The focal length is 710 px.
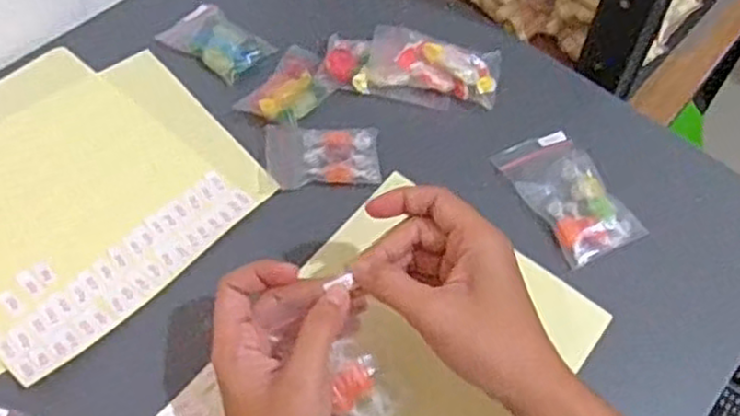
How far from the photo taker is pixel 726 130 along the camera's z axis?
1.810 m

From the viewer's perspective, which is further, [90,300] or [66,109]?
[66,109]

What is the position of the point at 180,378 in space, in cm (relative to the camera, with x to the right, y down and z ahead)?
(-10.4, 9.4, 39.5)

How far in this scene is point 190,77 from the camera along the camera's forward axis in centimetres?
51.3

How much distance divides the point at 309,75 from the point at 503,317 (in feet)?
0.835

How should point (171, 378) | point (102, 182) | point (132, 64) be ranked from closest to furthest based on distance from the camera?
point (171, 378) → point (102, 182) → point (132, 64)

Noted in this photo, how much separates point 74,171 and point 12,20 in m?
0.131

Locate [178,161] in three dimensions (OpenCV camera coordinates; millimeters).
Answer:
(-126, -31, 474)

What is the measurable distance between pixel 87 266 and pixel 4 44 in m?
0.195

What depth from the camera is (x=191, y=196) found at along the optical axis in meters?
0.458

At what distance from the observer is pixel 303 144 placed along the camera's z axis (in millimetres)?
473

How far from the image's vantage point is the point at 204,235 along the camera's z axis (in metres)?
0.443

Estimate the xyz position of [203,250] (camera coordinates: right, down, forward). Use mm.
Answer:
(-101, 26, 438)

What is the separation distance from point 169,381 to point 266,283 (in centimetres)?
9.0

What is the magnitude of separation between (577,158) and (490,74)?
0.296ft

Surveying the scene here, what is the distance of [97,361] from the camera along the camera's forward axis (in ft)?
1.308

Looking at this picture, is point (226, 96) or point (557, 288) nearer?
point (557, 288)

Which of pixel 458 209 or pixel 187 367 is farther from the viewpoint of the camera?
pixel 187 367

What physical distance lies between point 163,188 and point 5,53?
0.168 metres

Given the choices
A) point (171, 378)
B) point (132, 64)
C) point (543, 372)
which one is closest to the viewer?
point (543, 372)

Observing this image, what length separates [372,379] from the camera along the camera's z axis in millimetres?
366

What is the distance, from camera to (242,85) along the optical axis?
19.94 inches

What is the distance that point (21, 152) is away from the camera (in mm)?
479
